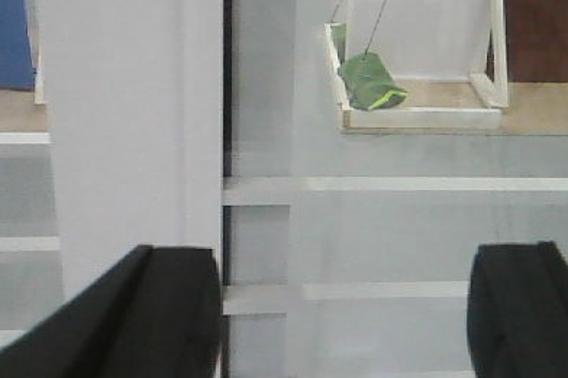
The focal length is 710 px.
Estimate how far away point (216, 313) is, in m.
0.110
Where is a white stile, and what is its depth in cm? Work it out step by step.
Pixel: (125, 36)
Opposite edges: (41, 44), (222, 44)
Span in pixels = 222 - 41 = 181 px
Actual span ≈ 8.0 cm
Depth = focal length × actual span / span in pixels = 710 × 8.0 / 181 = 31.4 cm
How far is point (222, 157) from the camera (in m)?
0.365
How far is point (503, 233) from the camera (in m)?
0.397
